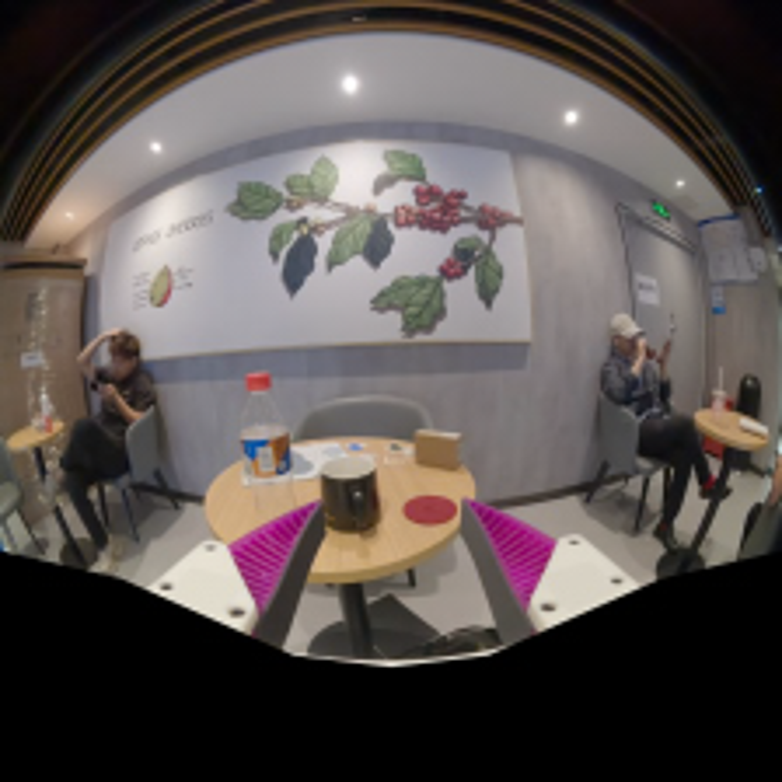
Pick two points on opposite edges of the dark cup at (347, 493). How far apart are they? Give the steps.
Physical size ~ 7.8 cm
Endpoints: (322, 493), (375, 493)
Size in the image = 375 - 322 = 53 px
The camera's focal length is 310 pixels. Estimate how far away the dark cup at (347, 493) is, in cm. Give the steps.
Distance from the camera = focal length * physical size / size in the image = 310 * 7.8 / 53 = 45.6 cm
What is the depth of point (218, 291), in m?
1.447
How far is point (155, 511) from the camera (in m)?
1.546
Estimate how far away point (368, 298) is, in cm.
148.6
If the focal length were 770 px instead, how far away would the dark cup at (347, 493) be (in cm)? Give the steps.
Distance from the camera = focal length * physical size / size in the image = 770 * 7.8 / 53 = 113.3 cm
